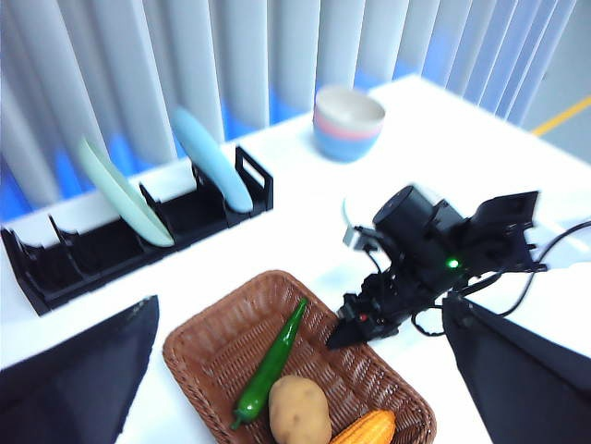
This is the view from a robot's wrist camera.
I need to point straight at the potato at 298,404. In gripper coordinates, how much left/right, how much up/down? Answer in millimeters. Aligning the claw with the potato at 298,404 in the gripper's frame takes 4 millimeters to the left and 273 millimeters down.
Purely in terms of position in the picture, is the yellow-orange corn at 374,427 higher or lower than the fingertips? The yellow-orange corn at 374,427 is lower in the picture.
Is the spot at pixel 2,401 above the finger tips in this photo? Nope.
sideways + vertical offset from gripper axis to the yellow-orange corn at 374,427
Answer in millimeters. Move 81 millimeters to the right and 309 millimeters down.
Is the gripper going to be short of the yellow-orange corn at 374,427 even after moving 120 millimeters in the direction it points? yep
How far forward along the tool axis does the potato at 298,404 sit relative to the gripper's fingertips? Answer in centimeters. About 24.3 centimeters.
